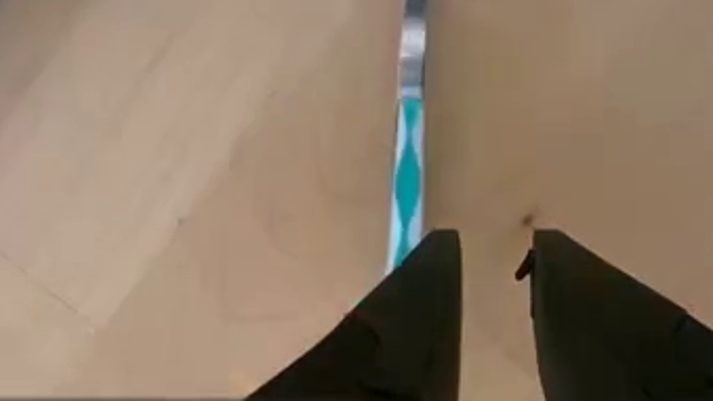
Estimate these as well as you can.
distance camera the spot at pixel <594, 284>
Depth: 0.081 m.
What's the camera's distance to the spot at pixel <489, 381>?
Roughly 0.150 m.
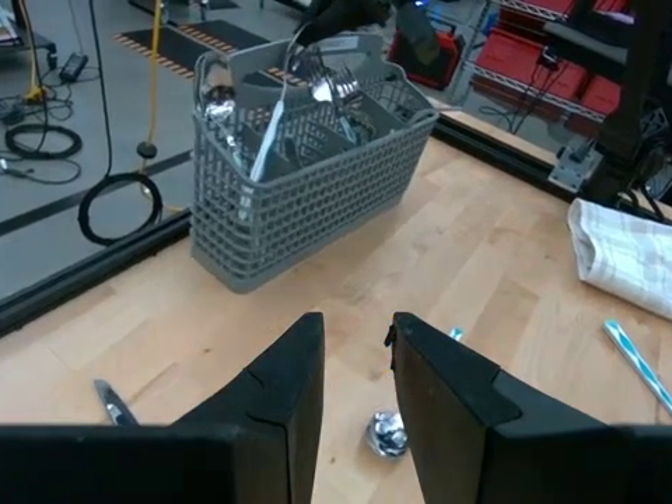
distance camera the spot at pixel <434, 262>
Depth: 0.557 m.
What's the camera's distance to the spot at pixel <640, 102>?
Roughly 0.627 m.
